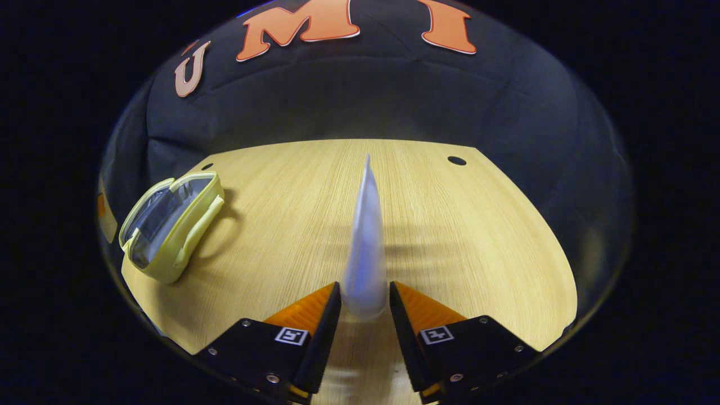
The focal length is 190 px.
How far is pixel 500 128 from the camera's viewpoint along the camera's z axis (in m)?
0.404

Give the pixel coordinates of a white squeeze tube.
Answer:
(367, 242)

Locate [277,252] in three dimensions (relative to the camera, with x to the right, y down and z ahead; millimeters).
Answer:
(-119, 72, 234)

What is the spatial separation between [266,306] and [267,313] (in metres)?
0.011

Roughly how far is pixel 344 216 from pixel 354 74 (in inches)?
15.97

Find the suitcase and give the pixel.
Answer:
[169, 225]

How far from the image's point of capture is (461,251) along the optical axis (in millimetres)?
217

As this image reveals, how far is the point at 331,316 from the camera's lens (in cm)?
9.7

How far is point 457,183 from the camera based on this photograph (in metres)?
0.340

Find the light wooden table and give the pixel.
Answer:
(449, 236)

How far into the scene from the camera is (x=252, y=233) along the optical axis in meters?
0.263

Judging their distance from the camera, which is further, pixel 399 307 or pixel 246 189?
pixel 246 189

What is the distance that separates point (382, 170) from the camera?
38.8cm

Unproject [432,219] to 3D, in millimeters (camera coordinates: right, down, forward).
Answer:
(114, 21, 269)

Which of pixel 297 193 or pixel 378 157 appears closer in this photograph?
pixel 297 193

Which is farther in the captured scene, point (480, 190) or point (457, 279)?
point (480, 190)

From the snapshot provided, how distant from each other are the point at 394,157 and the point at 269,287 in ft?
1.324

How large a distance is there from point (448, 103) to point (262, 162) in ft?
1.850

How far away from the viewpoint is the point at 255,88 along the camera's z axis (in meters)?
0.353

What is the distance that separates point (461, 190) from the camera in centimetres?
32.0
